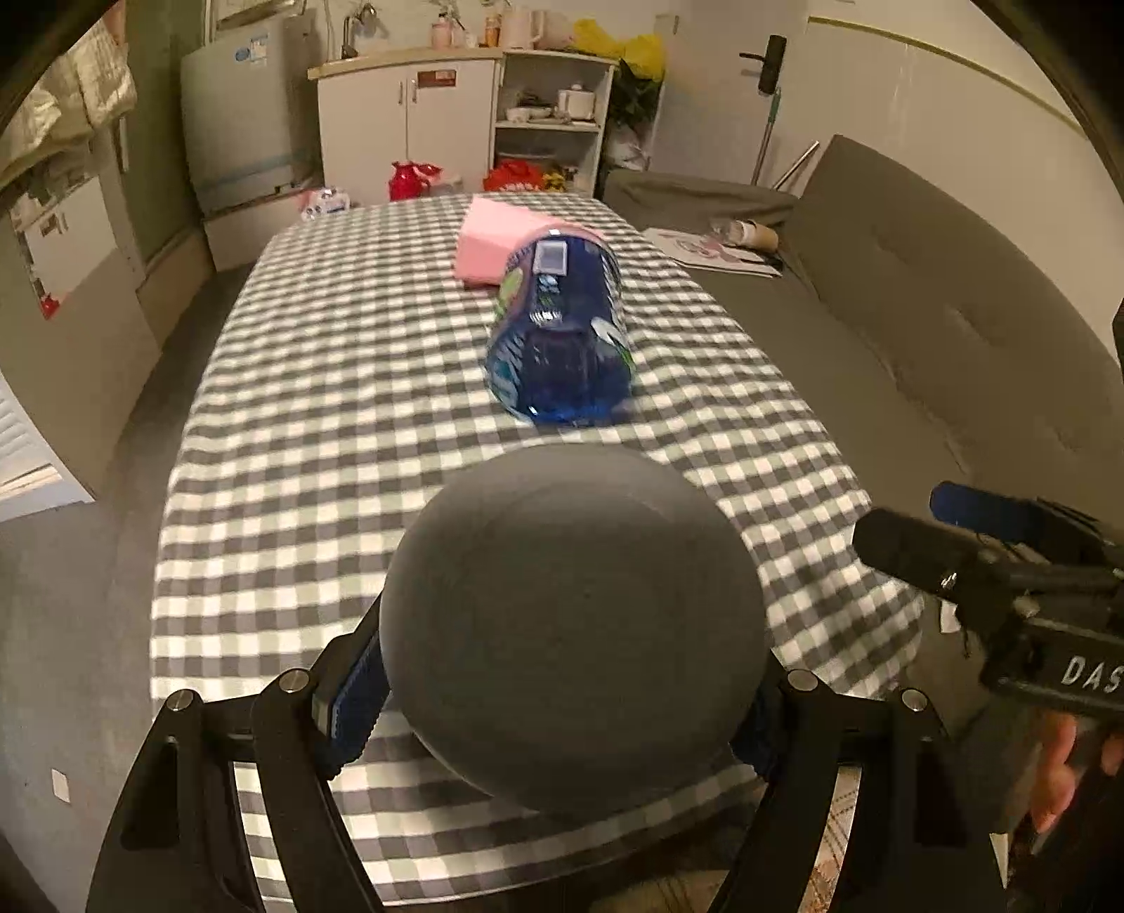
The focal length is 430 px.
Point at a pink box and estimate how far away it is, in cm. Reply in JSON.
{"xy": [492, 239], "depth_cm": 24.5}
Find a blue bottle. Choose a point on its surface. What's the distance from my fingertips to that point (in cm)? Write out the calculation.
Where the fingertips would meet: pixel (545, 593), depth ≈ 13.1 cm
Blue bottle: pixel (563, 338), depth ≈ 17.3 cm
Forward = object depth - fingertip depth = 17.3 - 13.1 = 4.2 cm
Right of the fingertips ≈ 0.7 cm
Down from the fingertips ≈ -9.4 cm
Straight-line distance = √(forward² + right² + down²) = √(4.2² + 0.7² + (-9.4)²) = 10.3 cm
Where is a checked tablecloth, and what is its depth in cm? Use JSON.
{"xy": [317, 436], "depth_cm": 20.0}
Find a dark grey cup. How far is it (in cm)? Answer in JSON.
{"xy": [573, 626], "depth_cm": 7.2}
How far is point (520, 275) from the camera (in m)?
0.20
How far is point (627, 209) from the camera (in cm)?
88.7
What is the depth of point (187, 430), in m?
0.19
